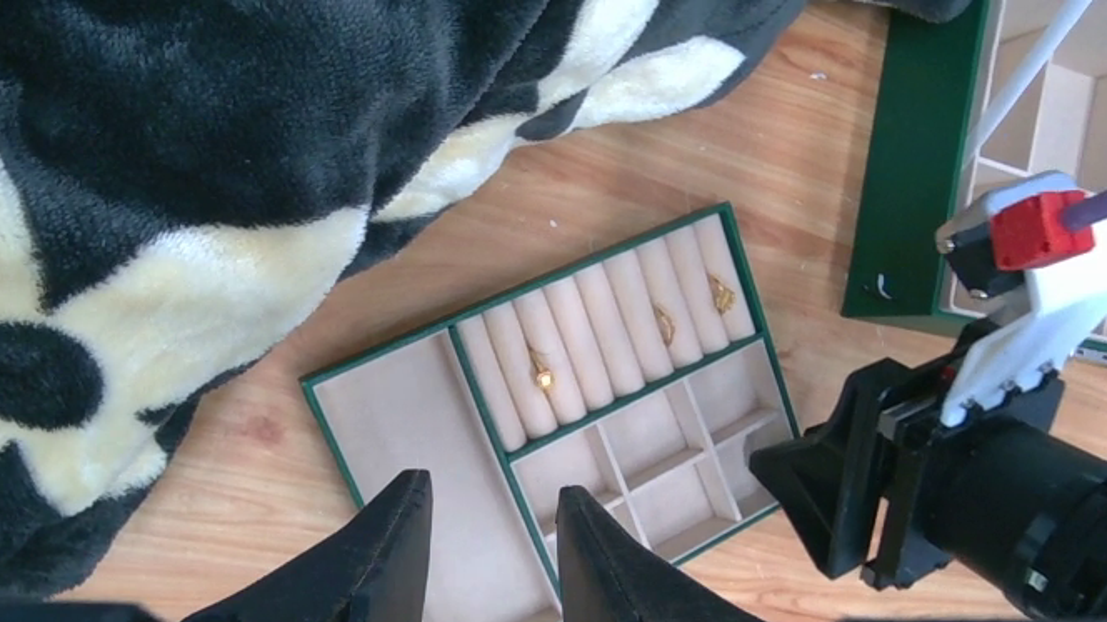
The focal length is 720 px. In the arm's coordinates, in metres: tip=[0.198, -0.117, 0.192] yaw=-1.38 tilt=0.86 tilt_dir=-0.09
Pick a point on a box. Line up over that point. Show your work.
Box: at (657, 426)
Spot straight below the gripper: (372, 425)
Gap right in the picture ≈ 0.144 m
Gap up in the picture ≈ -0.001 m
Picture right, in the arm's axes = (cos(yaw), sin(yaw)) = (cos(-1.38), sin(-1.38)) = (0.190, -0.982)
Picture up, in the arm's axes = (-sin(yaw), cos(yaw)) = (0.982, 0.190)
Move = gap right × picture right + gap up × picture up = 0.144 × (0.190, -0.982) + (-0.001) × (0.982, 0.190) = (0.026, -0.142) m
Target = tip + move = (0.198, -0.117) + (0.026, -0.142) = (0.224, -0.259) m
Length of the move = √(0.026² + (-0.142)²) = 0.144 m
Lined up before moving (within 0.02 m)? 0.144 ≥ 0.02, so no
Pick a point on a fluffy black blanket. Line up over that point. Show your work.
Fluffy black blanket: at (92, 179)
Spot straight below the gripper: (372, 425)
Gap right in the picture ≈ -0.078 m
Gap up in the picture ≈ 0.061 m
Picture right, in the arm's axes = (cos(yaw), sin(yaw)) = (cos(-1.38), sin(-1.38)) = (0.190, -0.982)
Picture up, in the arm's axes = (-sin(yaw), cos(yaw)) = (0.982, 0.190)
Move = gap right × picture right + gap up × picture up = -0.078 × (0.190, -0.982) + 0.061 × (0.982, 0.190) = (0.045, 0.088) m
Target = tip + move = (0.198, -0.117) + (0.045, 0.088) = (0.243, -0.029) m
Length of the move = √(0.045² + 0.088²) = 0.099 m
Lined up before moving (within 0.02 m)? 0.099 ≥ 0.02, so no
